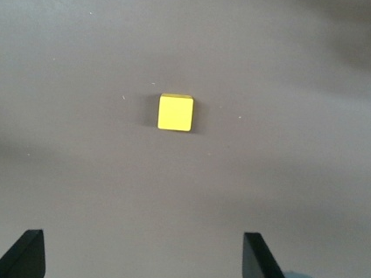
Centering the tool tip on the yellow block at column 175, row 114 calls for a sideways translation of 2.3 cm right.
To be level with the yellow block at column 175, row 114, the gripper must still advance 35.3 cm.
